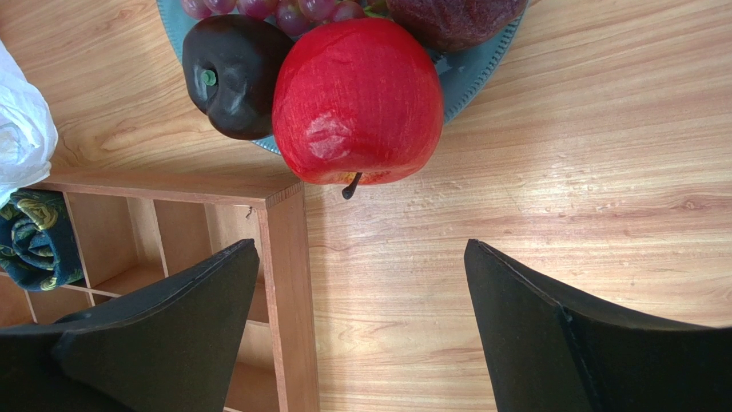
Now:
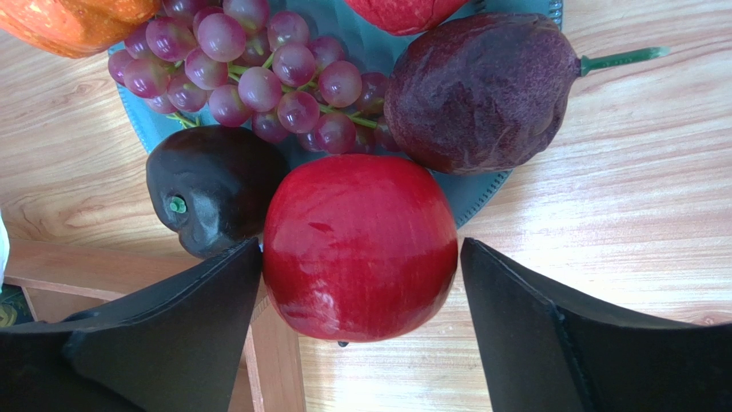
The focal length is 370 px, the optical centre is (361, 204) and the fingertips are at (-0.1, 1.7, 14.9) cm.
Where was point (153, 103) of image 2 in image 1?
[189, 7]
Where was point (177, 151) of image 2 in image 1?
[211, 27]
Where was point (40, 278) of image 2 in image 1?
[79, 183]
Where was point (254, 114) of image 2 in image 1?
[277, 4]
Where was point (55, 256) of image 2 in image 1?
[91, 173]
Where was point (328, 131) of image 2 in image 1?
[341, 17]
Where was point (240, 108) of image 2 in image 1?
[266, 0]
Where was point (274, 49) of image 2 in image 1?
out of view
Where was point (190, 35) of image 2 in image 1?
out of view
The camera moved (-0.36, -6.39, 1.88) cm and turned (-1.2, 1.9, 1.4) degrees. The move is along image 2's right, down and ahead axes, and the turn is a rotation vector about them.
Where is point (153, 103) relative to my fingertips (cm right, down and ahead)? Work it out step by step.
Match in image 1: (189, 7)
Lens distortion: small
With the camera's turn undone = (189, 7) rotated by (1.2, -1.9, -1.4) degrees = (167, -2)
Disparity in y = -2 - 103 = -105 px
Pixels from centre = -2 - 204 = -206 px
Depth = (focal length · move down - pixels from centre · move ahead) / disparity = (370 · (-6.39) - (-206) · 1.88) / (-105) = (-2364.3 - (-387.28)) / (-105) = -1977.02 / (-105) = 18.8 cm
Right of the camera = (x - centre x) · depth / focal length = (153 - 361) · 18.8 / 370 = -10.6 cm
Down from the camera = (y - centre y) · depth / focal length = (103 - 204) · 18.8 / 370 = -5.1 cm
Offset = (right, down, depth) - fingertips = (-10.6, -5.1, 18.8) - (-0.1, 1.7, 14.9) = (-10.5, -6.8, 3.9) cm
Between the fingers? no
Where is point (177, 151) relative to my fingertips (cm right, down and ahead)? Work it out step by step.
Match in image 1: (211, 27)
Lens distortion: small
With the camera's turn undone = (211, 27) rotated by (1.2, -1.9, -1.4) degrees = (190, 19)
Disparity in y = 19 - 151 = -132 px
Pixels from centre = 19 - 204 = -185 px
Depth = (focal length · move down - pixels from centre · move ahead) / disparity = (370 · (-6.39) - (-185) · 1.88) / (-132) = (-2364.3 - (-347.8)) / (-132) = -2016.5 / (-132) = 15.3 cm
Right of the camera = (x - centre x) · depth / focal length = (177 - 361) · 15.3 / 370 = -7.6 cm
Down from the camera = (y - centre y) · depth / focal length = (151 - 204) · 15.3 / 370 = -2.2 cm
Offset = (right, down, depth) - fingertips = (-7.6, -2.2, 15.3) - (-0.1, 1.7, 14.9) = (-7.5, -3.9, 0.4) cm
Between the fingers? no
